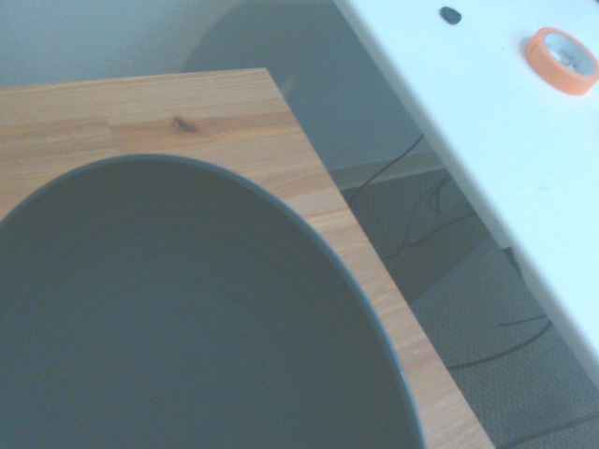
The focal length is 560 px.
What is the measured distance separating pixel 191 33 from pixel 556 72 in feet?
1.74

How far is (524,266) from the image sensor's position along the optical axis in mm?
539

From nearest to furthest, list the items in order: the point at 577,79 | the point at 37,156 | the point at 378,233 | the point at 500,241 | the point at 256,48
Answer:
the point at 37,156 < the point at 500,241 < the point at 577,79 < the point at 256,48 < the point at 378,233

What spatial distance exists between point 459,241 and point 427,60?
0.876 ft

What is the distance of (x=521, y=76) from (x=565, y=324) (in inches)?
14.19

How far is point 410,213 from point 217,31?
0.83 meters

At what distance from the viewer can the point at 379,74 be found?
1.20 meters

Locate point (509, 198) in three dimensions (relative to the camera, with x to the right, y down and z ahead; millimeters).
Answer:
(215, -33, 577)

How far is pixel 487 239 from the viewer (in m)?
0.77

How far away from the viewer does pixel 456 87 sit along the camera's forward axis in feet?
2.17

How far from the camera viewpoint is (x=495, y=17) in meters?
0.80

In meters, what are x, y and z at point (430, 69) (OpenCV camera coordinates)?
(0.155, -0.189, 0.663)

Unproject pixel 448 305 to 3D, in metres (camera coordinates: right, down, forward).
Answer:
(0.388, 0.190, 1.452)

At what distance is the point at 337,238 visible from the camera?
0.49 meters

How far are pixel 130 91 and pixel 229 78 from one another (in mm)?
102

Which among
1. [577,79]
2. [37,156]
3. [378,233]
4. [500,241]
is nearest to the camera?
[37,156]

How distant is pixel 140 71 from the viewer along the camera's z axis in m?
0.90

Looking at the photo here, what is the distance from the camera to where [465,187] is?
58.1 cm

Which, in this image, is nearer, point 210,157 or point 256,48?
point 210,157

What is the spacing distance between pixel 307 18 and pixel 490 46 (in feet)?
1.15

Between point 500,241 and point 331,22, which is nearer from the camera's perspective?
point 500,241

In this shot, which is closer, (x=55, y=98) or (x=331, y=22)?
(x=55, y=98)

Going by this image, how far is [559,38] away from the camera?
78.0 centimetres
